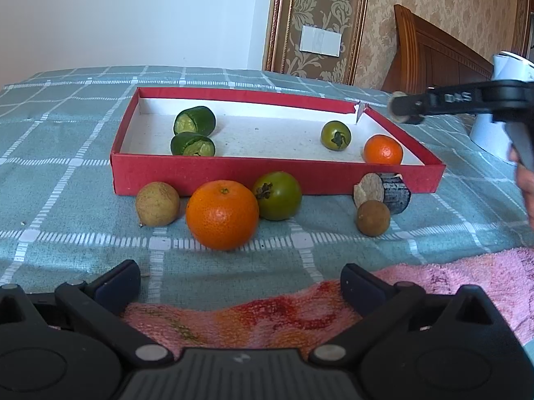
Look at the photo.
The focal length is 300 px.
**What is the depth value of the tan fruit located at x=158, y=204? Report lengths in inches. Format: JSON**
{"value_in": 7.0}

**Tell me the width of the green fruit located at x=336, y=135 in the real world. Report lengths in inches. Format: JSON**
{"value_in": 1.3}

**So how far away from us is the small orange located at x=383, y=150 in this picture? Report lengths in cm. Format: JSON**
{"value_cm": 28.4}

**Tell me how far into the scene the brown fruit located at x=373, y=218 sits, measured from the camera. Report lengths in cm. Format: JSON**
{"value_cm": 19.7}

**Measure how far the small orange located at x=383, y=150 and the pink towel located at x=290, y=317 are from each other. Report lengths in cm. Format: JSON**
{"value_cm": 22.3}

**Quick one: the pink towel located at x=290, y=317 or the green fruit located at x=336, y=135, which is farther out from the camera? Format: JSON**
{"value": "green fruit"}

